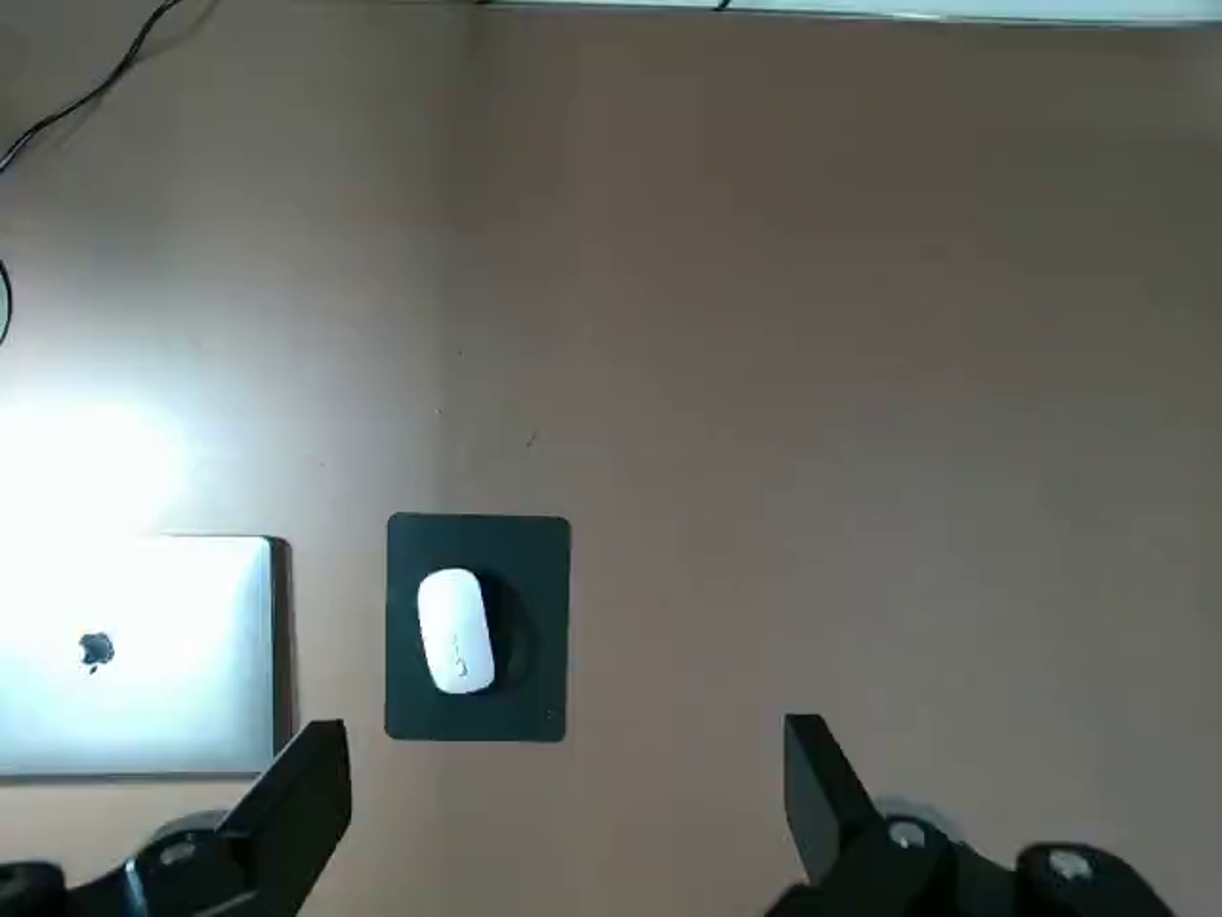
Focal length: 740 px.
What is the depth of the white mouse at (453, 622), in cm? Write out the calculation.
Real size ≈ 10.9 cm
Endpoints: (444, 569), (465, 691)
Size in the image = √((465 − 444)² + (691 − 569)²) = 124 px
Distance = focal length × real size ÷ size in the image = 740 × 10.9 ÷ 124 = 65.0 cm
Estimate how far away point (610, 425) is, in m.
0.663
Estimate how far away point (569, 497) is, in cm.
66.5
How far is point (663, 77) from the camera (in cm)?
64.9
